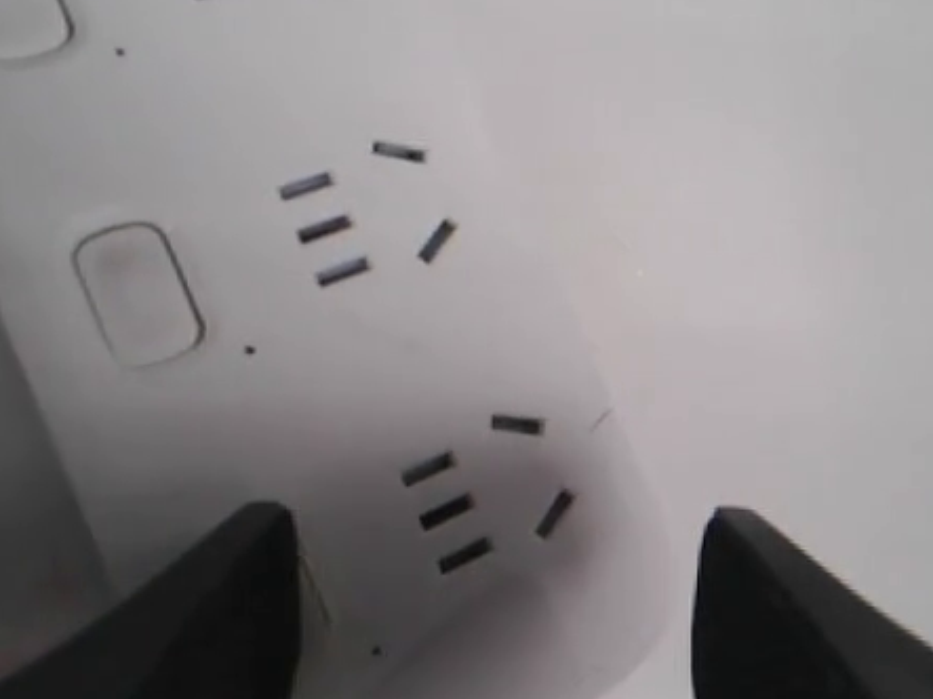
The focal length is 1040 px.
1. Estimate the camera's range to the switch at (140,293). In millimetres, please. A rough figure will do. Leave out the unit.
132
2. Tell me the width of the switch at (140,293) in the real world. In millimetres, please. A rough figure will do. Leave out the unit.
11
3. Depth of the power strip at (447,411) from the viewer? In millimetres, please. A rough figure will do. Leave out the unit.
143
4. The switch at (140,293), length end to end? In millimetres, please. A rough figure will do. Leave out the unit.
18
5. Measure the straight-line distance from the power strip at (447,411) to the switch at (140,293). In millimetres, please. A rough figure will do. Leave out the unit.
43
